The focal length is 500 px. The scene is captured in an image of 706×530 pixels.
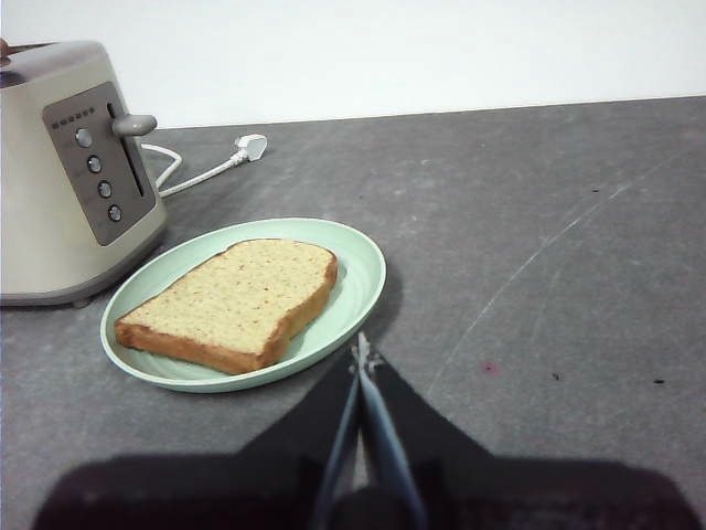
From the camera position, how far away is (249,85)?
2.479 feet

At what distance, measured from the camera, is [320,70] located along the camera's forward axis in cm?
72.6

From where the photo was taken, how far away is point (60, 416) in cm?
30.3

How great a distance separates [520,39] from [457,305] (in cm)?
47.0

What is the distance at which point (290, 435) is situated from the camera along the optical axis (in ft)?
0.278

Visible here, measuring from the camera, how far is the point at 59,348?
0.360 m

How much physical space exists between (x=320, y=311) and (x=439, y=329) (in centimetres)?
8.5

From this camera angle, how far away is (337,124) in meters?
0.750

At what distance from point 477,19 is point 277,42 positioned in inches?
10.95

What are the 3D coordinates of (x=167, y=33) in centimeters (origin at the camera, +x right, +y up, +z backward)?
(-28.7, 33.9, -73.6)

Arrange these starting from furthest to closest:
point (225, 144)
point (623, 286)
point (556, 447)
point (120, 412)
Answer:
point (225, 144) > point (623, 286) > point (120, 412) > point (556, 447)

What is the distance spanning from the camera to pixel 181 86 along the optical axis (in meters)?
0.776

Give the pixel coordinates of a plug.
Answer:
(252,145)

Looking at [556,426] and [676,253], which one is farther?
[676,253]

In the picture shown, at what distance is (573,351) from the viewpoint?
0.295 metres

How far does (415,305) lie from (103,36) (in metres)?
0.697

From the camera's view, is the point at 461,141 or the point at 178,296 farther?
the point at 461,141

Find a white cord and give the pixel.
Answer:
[193,178]

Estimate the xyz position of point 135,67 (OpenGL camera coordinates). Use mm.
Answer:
(-350, 302, -772)
